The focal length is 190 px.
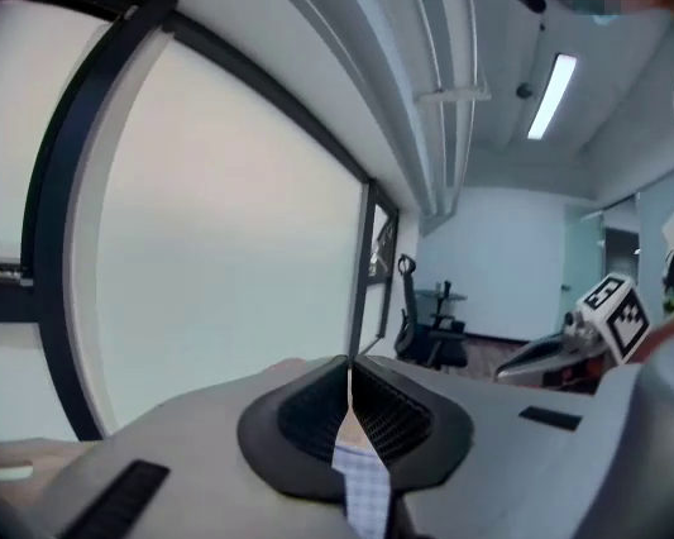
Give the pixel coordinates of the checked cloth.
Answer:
[364,490]

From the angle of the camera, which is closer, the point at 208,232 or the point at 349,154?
the point at 208,232

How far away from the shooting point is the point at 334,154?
116.2 cm

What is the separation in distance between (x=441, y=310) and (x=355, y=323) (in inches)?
75.29

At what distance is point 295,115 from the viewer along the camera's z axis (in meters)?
0.799

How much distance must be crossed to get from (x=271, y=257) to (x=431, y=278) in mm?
2778

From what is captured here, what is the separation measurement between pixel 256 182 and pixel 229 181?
126mm

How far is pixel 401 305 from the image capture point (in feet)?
7.717

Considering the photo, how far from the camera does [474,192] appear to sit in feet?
8.895

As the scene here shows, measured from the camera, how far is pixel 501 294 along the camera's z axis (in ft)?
7.762

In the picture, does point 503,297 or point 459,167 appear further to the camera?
point 503,297

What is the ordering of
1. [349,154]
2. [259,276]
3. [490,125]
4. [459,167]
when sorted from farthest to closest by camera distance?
[490,125] > [459,167] > [349,154] > [259,276]

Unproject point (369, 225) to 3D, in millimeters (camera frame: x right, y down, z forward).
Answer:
(291, -389, 1649)

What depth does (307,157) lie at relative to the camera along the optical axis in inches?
39.07

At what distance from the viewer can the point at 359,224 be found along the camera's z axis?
1.602 meters

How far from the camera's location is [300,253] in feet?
3.451

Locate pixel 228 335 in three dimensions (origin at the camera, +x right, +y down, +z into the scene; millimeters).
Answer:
(-451, 276, 718)

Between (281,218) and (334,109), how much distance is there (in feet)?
2.066
